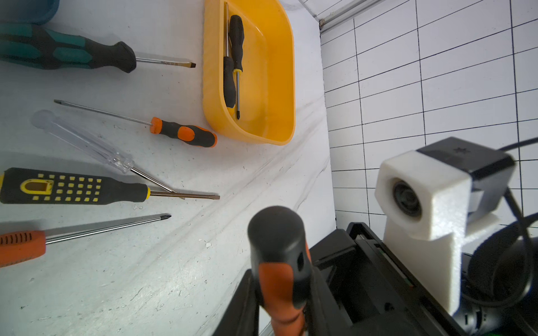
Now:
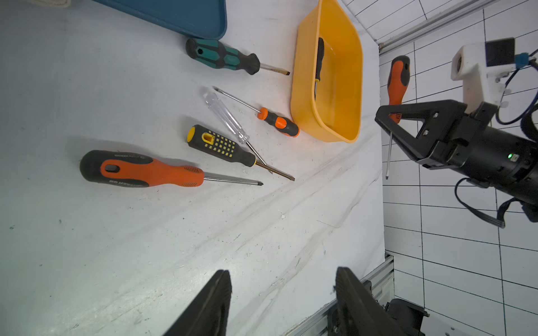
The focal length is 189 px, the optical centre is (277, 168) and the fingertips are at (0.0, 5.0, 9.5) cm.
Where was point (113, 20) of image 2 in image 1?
out of view
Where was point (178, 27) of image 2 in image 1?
out of view
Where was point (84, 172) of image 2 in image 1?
out of view
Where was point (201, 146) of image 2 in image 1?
[25, 200]
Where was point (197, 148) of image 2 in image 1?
[25, 203]
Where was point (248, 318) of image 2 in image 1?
out of view
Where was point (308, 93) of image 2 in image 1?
[217, 95]
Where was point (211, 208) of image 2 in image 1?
[81, 274]
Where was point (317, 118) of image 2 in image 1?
[233, 124]
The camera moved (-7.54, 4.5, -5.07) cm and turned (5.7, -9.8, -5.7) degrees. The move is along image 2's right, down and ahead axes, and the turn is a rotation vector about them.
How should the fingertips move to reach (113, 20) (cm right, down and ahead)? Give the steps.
Same point in image 1: out of view, so can't triangulate
Depth by eye ≈ 18.6 cm
Right of the camera ≈ -16.3 cm
Down from the camera ≈ -13.7 cm
From the fingertips = (right, down, depth) − fingertips = (-16.3, -13.7, 18.6) − (0.0, 5.0, 9.5) = (-16.3, -18.7, 9.1) cm
Would the fingertips close on that exact spot? no
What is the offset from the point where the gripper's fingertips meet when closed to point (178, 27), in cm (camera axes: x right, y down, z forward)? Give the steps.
Same point in image 1: out of view, so can't triangulate
Depth by eye ≈ 22.0 cm
Right of the camera ≈ -11.6 cm
Down from the camera ≈ -15.5 cm
From the fingertips = (right, down, depth) − fingertips = (-11.6, -15.5, 22.0) − (0.0, 5.0, 9.5) = (-11.6, -20.5, 12.5) cm
Would the fingertips close on that exact spot? no
